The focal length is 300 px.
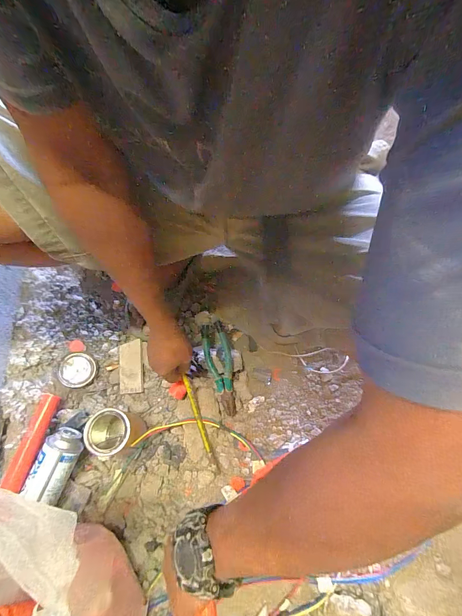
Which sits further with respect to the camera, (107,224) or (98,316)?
(98,316)

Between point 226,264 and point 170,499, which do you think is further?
point 226,264

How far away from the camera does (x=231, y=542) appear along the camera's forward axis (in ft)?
0.736

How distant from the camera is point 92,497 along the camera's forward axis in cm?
57.6

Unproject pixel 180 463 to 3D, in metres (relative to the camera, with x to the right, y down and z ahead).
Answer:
(-0.104, 0.327, 0.591)

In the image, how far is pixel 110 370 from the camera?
2.194 ft

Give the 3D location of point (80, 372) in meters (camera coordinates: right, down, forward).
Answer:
(-0.332, 0.147, 0.656)

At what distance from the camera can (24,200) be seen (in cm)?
34.8

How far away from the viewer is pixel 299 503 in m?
0.181

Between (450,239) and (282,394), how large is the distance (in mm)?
582

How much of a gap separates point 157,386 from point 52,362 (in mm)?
227

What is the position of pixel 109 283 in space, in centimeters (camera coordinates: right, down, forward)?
(-29.3, -5.4, 74.1)

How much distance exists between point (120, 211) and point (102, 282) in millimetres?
378

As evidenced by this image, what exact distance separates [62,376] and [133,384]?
15.3 centimetres

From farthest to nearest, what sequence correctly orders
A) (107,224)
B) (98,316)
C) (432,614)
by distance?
1. (98,316)
2. (432,614)
3. (107,224)

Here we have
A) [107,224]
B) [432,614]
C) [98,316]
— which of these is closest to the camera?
[107,224]

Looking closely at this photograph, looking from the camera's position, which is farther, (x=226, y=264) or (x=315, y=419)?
(x=226, y=264)

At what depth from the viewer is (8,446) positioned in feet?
1.873

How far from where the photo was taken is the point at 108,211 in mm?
397

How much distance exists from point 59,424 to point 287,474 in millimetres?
599

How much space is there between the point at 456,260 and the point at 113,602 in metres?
0.612

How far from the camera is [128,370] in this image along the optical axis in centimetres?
65.9

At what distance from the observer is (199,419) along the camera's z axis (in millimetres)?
590
